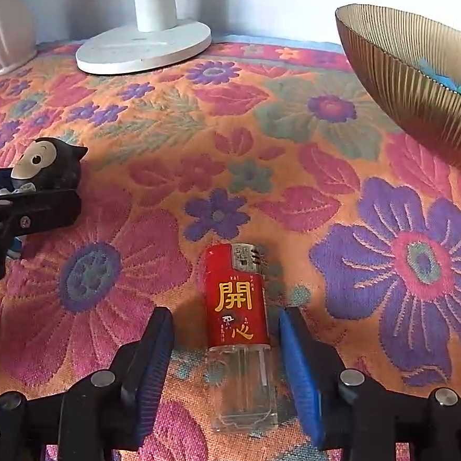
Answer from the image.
Which half of the photo, right or left, would you crop off to keep the part of the cloth at 432,278?
left

If this photo were rotated a quarter turn clockwise, which part would the cloth at 432,278 end up in, top or bottom?
bottom

Which way should the wrist camera pan, right or left, to bring the ribbed golden bowl at 385,42 to the middle of the image?
right

